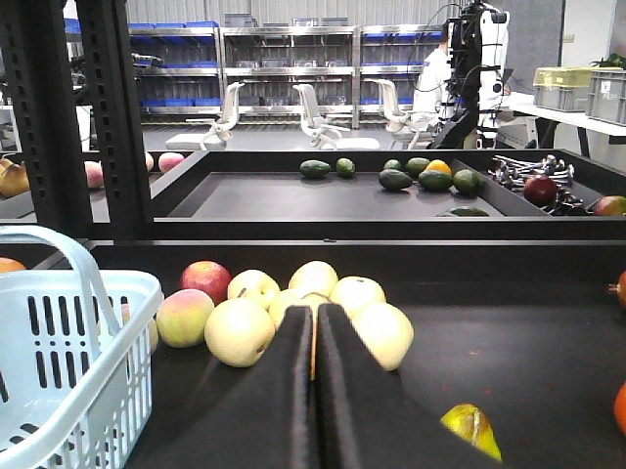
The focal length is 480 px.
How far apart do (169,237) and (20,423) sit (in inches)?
17.88

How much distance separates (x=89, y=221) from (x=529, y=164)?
126.2cm

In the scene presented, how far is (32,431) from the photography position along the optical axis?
50.4 cm

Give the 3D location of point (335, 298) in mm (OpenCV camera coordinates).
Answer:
(35, 107, 656)

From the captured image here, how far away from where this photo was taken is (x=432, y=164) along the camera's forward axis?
141.9cm

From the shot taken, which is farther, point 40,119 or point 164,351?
point 40,119

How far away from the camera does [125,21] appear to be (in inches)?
31.89

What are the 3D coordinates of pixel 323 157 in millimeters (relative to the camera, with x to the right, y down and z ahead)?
(44, -206, 1608)

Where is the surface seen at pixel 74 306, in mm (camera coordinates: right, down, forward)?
(-248, 92, 516)

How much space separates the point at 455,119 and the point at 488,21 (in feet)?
1.730

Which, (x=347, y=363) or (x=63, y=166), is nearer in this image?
(x=347, y=363)

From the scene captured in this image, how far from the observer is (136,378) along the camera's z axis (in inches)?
18.21

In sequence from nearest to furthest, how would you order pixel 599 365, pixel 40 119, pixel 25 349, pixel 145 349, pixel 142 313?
pixel 142 313, pixel 145 349, pixel 25 349, pixel 599 365, pixel 40 119

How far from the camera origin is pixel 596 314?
71.9cm

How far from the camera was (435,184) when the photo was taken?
53.61 inches

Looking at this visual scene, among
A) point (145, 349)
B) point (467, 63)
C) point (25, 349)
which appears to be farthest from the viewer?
point (467, 63)

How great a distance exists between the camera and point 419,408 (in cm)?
7.5

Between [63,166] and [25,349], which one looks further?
[63,166]

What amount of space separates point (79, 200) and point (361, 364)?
3.013 ft

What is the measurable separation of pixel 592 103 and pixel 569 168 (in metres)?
1.131

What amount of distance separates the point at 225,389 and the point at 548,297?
1.712 feet

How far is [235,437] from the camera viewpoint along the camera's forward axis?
6.4 centimetres

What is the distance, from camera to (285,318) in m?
0.105
